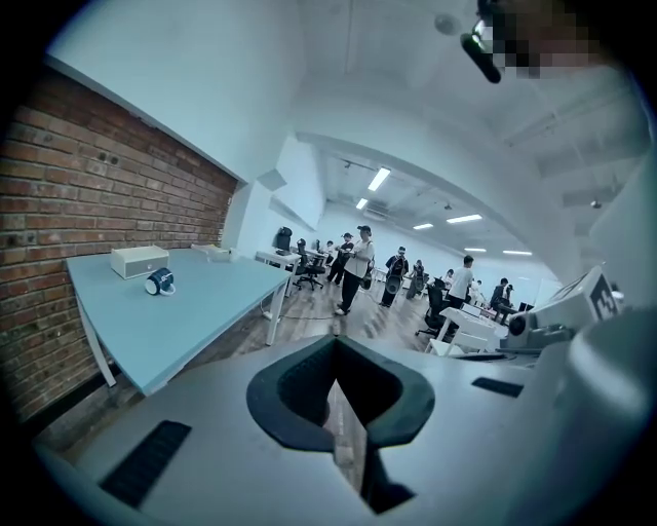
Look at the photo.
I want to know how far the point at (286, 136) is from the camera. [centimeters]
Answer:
The depth is 120.6 centimeters.
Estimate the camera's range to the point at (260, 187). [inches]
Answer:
Around 54.6 inches.
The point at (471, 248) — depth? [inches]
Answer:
It's about 159.8 inches away.
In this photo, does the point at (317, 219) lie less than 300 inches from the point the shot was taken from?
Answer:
Yes
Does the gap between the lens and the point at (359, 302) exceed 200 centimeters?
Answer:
Yes
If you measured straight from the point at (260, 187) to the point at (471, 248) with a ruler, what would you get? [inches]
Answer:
Approximately 234.2 inches.
